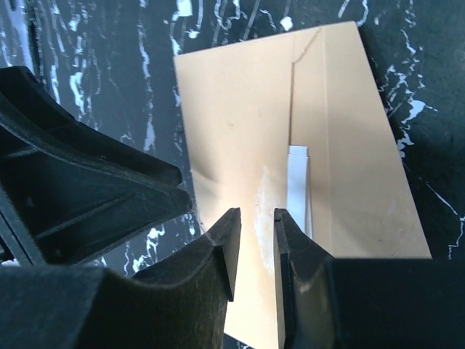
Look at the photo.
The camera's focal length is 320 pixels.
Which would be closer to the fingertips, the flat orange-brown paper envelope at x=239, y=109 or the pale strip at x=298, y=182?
The pale strip
